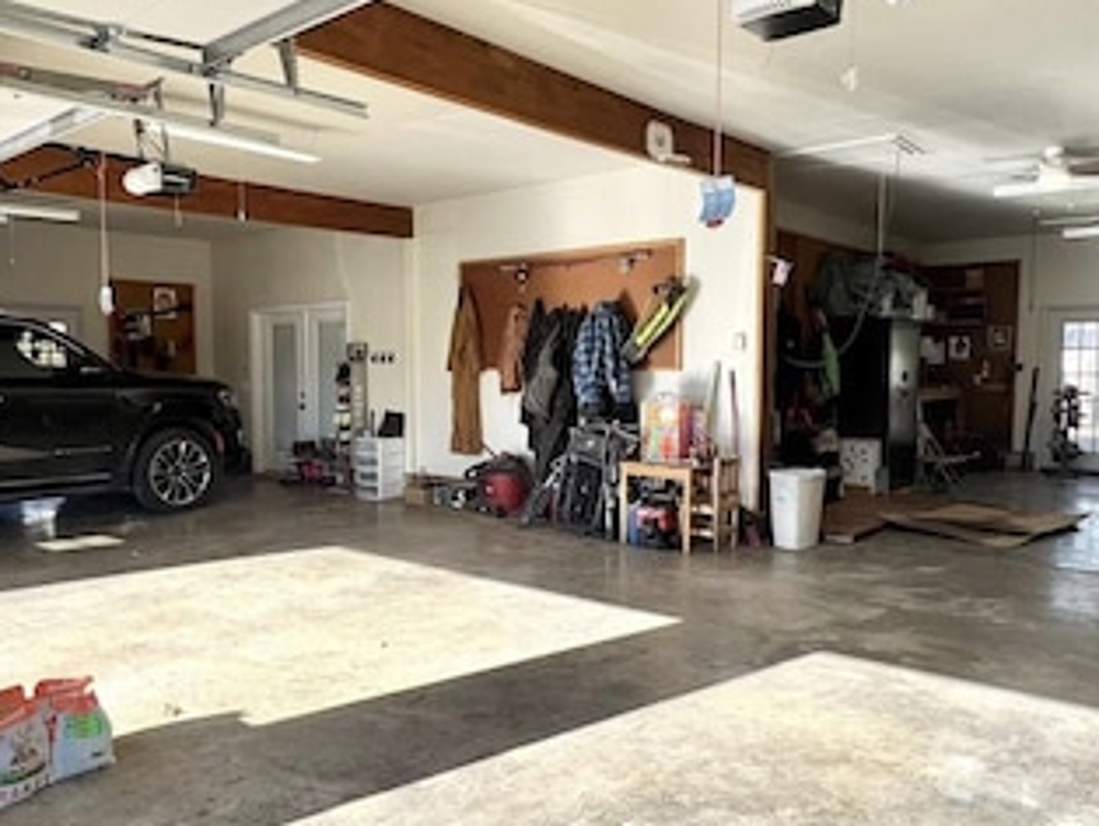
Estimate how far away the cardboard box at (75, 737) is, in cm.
289.5
